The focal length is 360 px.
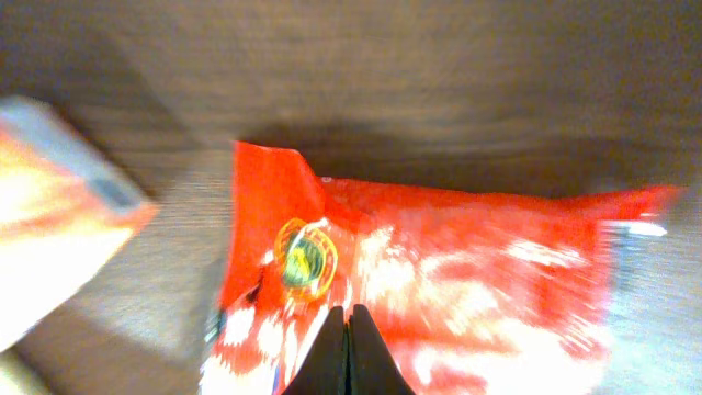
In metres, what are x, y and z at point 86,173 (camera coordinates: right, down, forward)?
(-0.082, -0.008, 0.109)

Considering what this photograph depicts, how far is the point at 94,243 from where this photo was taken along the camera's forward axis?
105 mm

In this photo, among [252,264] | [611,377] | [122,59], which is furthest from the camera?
[611,377]

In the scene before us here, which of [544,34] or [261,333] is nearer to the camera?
[544,34]

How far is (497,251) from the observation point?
0.429ft

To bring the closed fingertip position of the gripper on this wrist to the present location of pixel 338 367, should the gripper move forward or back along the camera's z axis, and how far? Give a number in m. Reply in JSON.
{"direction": "back", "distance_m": 0.029}

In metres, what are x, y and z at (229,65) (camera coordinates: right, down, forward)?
(-0.038, -0.041, 0.109)

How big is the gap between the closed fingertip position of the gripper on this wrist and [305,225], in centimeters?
4.2

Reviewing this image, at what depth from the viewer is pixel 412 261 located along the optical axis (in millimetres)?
131

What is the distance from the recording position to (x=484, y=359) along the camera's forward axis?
144 mm

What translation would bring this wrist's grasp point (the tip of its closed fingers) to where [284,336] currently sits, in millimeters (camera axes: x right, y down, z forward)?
(-25, 20, 42)

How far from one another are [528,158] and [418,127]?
0.137 ft

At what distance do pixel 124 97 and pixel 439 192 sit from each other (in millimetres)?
107

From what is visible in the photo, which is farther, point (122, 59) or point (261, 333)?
point (261, 333)

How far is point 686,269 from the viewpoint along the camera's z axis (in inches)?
5.74

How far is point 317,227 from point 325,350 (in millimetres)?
60

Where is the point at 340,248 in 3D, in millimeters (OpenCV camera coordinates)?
(-4, 18, 129)

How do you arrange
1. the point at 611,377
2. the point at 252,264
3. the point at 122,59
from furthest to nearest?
the point at 611,377 > the point at 252,264 > the point at 122,59

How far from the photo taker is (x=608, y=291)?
142mm

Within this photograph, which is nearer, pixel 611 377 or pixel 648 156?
pixel 648 156

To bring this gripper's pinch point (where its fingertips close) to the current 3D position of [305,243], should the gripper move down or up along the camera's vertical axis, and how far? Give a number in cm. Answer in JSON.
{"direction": "up", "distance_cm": 1.8}

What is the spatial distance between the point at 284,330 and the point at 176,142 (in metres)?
0.079

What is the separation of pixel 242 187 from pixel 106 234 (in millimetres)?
42

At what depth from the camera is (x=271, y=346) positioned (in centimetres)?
13.8

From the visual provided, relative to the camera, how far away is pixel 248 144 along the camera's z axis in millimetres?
117

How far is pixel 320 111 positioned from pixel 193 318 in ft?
0.298

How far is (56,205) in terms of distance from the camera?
9.8 cm
